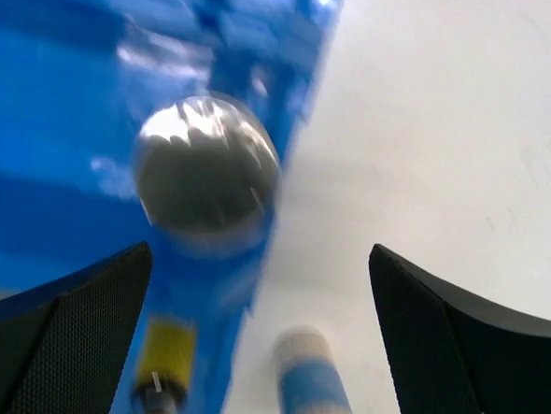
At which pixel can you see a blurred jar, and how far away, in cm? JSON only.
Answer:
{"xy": [204, 172], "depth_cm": 14.6}

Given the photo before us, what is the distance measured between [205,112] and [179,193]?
34 millimetres

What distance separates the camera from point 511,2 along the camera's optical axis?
0.934ft

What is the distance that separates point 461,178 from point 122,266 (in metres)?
0.308

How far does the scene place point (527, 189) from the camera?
1.129 feet

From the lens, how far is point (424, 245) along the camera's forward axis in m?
0.351

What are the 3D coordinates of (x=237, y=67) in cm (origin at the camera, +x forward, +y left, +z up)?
(27.3, 2.8, 10.4)

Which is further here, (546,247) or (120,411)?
(546,247)

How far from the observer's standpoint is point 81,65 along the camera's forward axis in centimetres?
26.1

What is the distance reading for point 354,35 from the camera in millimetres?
279

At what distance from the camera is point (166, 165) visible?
144 mm

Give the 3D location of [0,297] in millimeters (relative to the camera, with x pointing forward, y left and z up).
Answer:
(311, 238, -78)

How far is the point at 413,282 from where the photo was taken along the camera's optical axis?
10.2 centimetres

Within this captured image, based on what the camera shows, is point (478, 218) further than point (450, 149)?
Yes

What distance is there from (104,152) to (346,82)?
0.199 metres

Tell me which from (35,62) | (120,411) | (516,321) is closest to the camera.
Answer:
(516,321)

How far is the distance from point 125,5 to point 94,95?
0.220 ft

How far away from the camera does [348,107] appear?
0.976 feet
